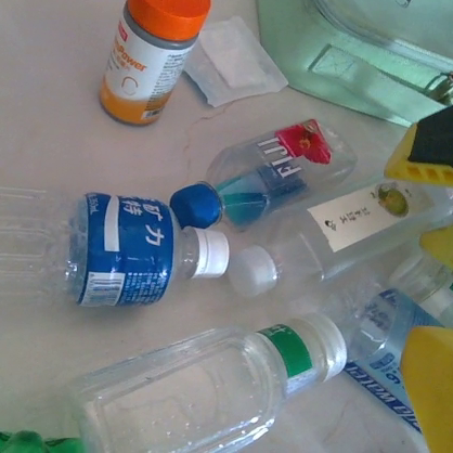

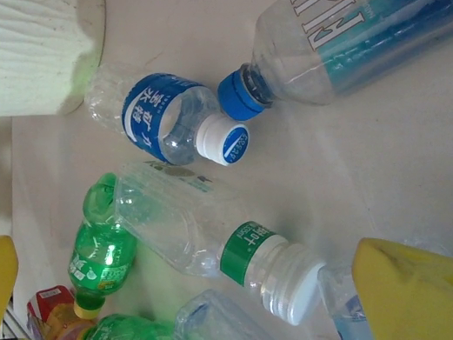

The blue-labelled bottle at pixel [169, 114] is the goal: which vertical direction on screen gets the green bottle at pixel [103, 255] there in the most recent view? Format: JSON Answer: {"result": "up"}
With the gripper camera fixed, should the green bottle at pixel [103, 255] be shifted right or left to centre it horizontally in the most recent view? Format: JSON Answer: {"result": "right"}
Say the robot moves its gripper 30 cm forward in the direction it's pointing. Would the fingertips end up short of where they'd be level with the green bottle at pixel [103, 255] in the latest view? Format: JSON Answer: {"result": false}
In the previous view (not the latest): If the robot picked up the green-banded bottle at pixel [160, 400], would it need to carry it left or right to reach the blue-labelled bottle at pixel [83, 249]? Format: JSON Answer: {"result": "left"}
